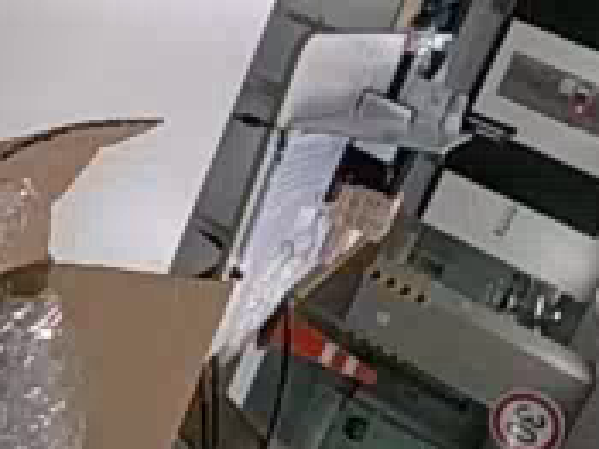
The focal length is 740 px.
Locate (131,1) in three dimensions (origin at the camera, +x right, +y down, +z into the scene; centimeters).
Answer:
(-9.4, -12.5, 40.5)

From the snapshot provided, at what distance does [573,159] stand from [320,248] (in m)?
8.692

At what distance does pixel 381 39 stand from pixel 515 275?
916.1cm

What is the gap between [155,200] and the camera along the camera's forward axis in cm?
54.8

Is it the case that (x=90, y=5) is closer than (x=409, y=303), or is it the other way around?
(x=90, y=5)

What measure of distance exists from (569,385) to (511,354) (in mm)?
666

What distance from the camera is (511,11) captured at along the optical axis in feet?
30.468

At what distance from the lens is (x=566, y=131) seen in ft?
31.280

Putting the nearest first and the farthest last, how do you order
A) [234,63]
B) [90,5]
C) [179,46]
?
[90,5]
[179,46]
[234,63]

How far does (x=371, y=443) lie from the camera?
10.793m

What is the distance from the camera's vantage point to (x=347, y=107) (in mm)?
1397

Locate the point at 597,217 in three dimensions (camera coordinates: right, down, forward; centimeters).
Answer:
(385.6, -10.3, 971.1)

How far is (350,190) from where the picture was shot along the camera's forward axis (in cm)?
165.3

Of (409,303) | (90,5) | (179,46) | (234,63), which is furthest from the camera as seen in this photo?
(409,303)

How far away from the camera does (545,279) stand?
32.759 ft

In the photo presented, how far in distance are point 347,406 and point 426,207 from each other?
3108mm

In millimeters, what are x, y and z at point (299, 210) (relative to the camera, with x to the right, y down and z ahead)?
(-1, -27, 1372)

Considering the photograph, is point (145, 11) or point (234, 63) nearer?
point (145, 11)

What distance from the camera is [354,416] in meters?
10.878

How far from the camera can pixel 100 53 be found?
40.2 centimetres

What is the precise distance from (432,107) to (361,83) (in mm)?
165

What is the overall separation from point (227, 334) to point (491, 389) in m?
7.606
